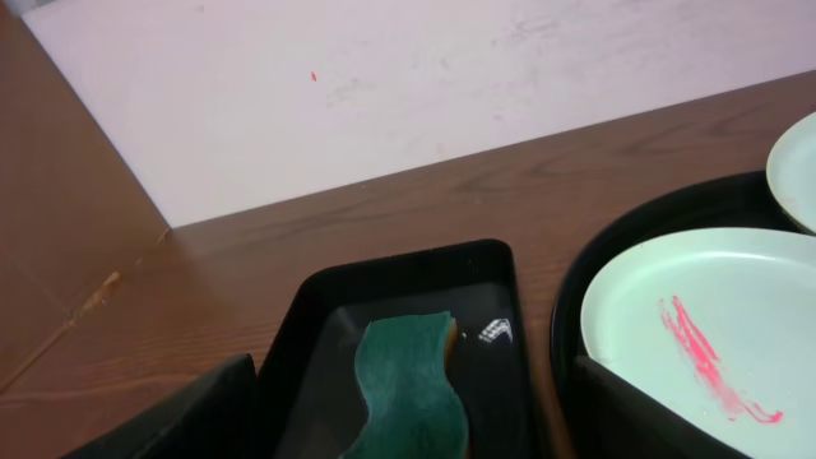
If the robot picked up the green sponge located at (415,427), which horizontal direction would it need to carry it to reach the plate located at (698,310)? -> right
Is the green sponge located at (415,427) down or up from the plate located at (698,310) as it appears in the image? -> down
